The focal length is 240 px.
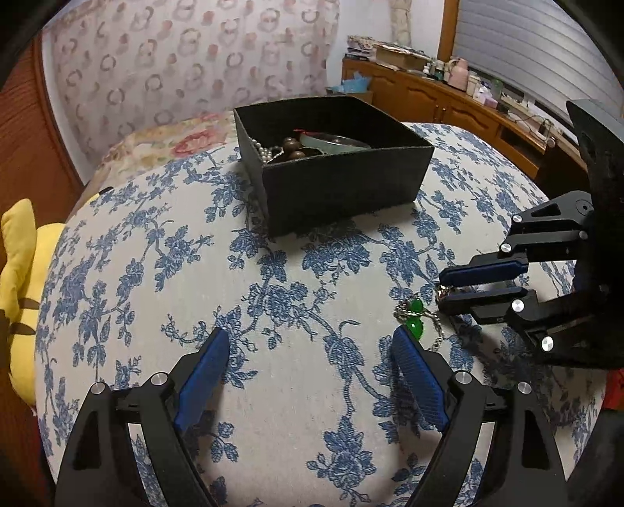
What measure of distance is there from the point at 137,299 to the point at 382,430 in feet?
0.55

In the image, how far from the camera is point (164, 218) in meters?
0.17

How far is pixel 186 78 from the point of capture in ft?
3.96

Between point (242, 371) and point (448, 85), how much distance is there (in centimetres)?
190.6

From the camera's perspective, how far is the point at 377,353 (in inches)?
4.65

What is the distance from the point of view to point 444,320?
12.9 centimetres

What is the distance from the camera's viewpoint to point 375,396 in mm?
105

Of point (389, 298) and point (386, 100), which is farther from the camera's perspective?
point (386, 100)

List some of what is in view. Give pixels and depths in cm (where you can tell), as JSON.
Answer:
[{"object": "yellow plush toy", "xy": [20, 272]}, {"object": "round table", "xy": [273, 351], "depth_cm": 11.8}, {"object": "wooden cabinet", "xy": [448, 97], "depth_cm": 98.5}, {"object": "green-stone bracelet", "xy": [415, 316]}, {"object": "black box", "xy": [343, 183], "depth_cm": 14.3}, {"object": "bed", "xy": [164, 144], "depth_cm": 87.0}]

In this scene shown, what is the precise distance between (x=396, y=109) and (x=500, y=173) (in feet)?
5.04

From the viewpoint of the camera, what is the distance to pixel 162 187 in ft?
0.66

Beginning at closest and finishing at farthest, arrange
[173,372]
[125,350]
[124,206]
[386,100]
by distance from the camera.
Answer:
[173,372] < [125,350] < [124,206] < [386,100]

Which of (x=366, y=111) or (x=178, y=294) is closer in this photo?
(x=178, y=294)

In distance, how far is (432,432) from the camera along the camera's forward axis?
3.57 inches

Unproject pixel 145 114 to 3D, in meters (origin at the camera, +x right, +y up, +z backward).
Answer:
(-1.287, 1.170, -1.245)

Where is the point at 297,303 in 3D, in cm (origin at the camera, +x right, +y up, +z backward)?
(-0.8, -2.2, -13.4)

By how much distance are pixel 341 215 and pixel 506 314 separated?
0.417 feet

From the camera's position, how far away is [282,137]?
0.22m
